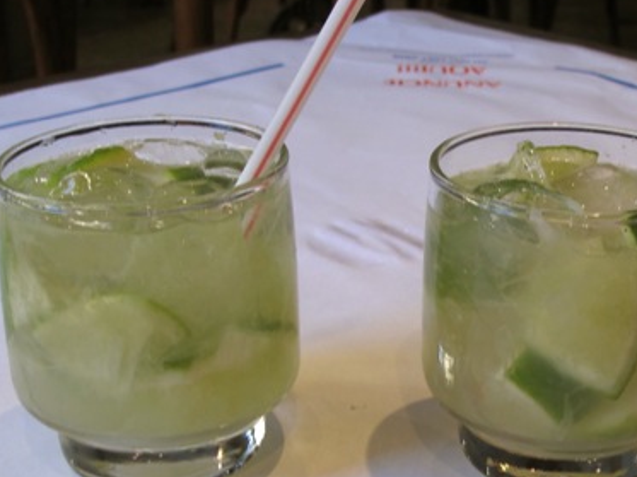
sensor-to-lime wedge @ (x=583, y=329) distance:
424 mm
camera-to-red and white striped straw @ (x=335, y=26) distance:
414 mm
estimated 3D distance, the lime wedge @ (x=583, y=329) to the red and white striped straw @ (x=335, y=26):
106 mm
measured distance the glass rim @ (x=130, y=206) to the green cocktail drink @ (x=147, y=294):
25 mm
